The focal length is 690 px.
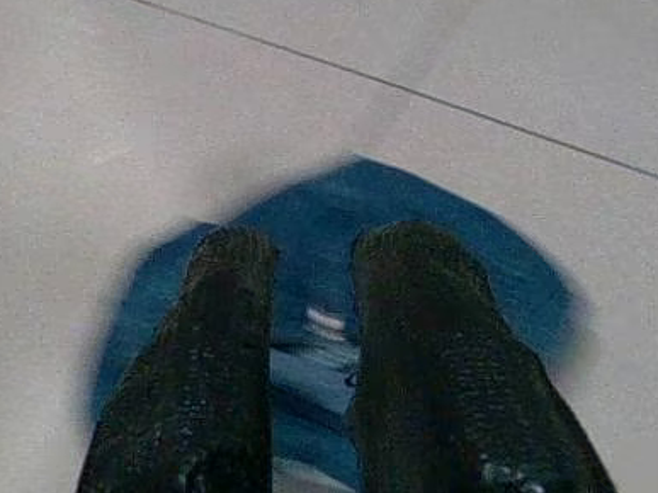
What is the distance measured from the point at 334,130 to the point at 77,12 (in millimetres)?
374

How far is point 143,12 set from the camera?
2.631ft

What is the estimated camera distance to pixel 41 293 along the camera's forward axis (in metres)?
0.616

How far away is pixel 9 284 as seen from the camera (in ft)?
2.043

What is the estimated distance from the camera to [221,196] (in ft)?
2.184

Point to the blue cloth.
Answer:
(522, 283)

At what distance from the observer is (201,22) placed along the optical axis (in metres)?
0.790

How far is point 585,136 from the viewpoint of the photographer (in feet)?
2.228

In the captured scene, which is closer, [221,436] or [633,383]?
[221,436]

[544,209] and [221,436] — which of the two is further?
[544,209]

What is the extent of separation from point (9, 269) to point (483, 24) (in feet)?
1.843

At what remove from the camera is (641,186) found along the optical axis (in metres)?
0.647

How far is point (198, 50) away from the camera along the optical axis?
0.770m

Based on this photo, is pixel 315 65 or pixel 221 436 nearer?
pixel 221 436

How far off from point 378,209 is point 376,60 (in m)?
0.250

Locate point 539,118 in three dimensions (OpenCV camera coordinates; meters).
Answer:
(0.208, -0.128, 0.695)

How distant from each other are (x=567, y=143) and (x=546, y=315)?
23.7 cm

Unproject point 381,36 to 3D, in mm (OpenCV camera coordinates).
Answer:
(59, -236, 765)
